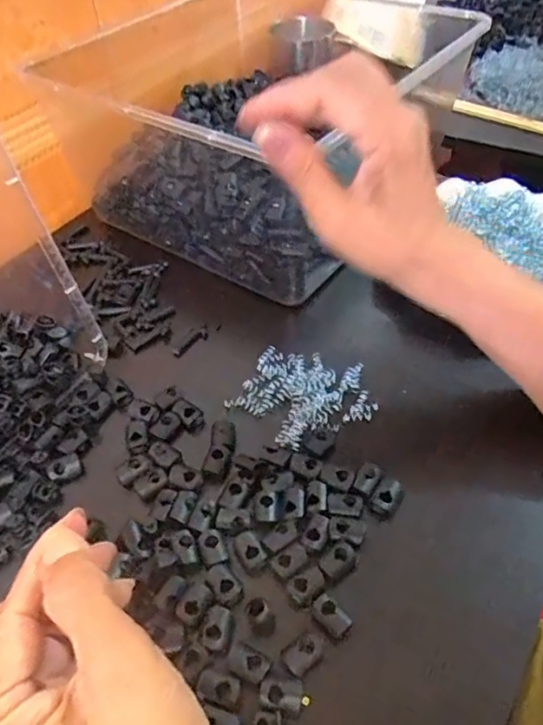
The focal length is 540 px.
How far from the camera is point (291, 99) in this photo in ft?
0.85

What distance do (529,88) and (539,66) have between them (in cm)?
6.4

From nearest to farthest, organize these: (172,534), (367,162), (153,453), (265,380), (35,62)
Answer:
1. (367,162)
2. (172,534)
3. (153,453)
4. (265,380)
5. (35,62)

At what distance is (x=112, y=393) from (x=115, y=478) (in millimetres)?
67

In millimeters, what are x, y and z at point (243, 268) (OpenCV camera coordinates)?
(-23, -77, 442)

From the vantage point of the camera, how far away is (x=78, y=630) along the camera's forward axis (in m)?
0.18

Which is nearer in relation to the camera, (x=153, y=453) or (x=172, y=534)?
(x=172, y=534)

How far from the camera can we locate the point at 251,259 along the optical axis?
427mm

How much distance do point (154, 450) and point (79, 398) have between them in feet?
0.24

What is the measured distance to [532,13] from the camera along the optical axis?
784 mm

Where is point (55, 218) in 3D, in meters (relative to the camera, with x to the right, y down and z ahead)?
(-0.222, -0.148, 0.551)

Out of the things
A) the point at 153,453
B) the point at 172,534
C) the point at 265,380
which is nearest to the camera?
the point at 172,534

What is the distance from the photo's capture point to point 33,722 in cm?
17.3

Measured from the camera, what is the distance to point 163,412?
0.37m

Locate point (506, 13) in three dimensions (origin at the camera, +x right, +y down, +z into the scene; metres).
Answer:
(0.326, -0.486, 0.754)

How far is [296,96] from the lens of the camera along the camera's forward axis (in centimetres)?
25.8

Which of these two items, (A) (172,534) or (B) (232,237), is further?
(B) (232,237)

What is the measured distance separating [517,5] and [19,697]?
95.7cm

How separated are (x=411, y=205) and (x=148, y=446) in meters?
0.22

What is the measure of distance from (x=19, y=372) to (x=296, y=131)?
0.822 feet

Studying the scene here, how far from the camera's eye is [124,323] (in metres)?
0.44

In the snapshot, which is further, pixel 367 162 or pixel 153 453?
pixel 153 453

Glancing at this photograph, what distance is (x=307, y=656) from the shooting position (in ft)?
0.87
